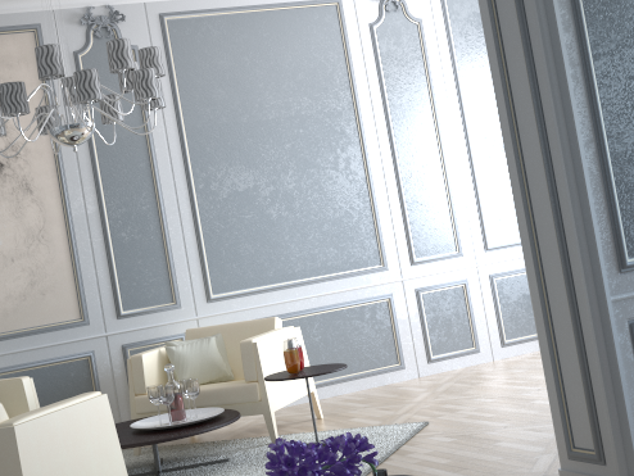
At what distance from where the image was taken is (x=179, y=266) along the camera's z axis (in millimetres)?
7012

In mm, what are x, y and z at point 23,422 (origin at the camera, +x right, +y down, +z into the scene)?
(-1050, 664, 4015)

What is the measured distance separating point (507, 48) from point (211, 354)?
3033 millimetres

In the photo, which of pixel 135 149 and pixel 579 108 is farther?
pixel 135 149

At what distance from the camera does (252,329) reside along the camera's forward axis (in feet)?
21.5

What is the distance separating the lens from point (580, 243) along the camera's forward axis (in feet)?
12.5

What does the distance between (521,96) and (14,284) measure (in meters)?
3.68

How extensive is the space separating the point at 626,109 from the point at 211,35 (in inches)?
150

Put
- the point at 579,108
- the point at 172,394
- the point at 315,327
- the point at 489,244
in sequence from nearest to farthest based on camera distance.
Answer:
1. the point at 579,108
2. the point at 172,394
3. the point at 315,327
4. the point at 489,244

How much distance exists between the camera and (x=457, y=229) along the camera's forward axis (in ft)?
25.8

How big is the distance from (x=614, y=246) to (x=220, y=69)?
3.89 m

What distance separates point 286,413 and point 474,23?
308 centimetres

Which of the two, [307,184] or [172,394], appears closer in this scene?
[172,394]

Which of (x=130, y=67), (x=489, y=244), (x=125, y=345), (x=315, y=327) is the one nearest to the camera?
(x=130, y=67)

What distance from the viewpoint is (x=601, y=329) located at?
382cm

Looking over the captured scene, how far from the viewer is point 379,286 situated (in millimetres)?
7595

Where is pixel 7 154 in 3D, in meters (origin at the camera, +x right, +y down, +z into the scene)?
(-1.83, -0.49, 6.61)

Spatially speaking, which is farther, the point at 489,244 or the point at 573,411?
the point at 489,244

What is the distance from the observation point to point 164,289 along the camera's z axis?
6.96 metres

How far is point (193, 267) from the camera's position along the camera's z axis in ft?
23.1

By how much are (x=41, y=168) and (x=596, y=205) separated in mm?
3848

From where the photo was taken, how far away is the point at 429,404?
6470 mm

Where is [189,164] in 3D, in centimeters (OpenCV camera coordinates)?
(-80, -46, 708)
